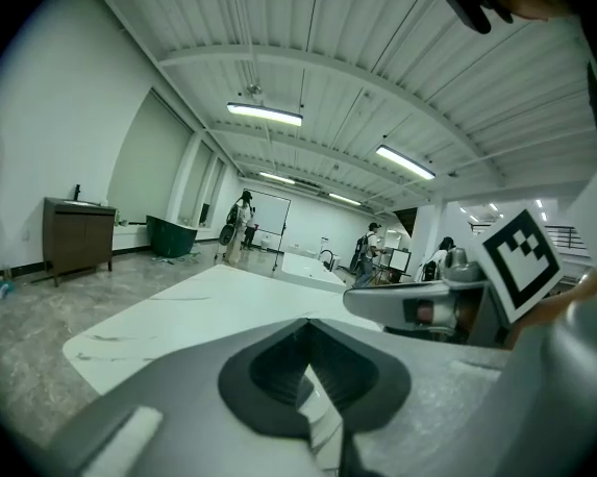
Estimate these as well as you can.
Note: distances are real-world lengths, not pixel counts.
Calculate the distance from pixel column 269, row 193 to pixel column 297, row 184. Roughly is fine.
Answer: 87 centimeters
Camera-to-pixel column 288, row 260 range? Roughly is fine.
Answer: 227 centimeters
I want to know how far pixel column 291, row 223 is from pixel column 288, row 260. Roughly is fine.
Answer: 238 centimeters
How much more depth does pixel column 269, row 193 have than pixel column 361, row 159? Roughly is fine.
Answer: 149 centimeters
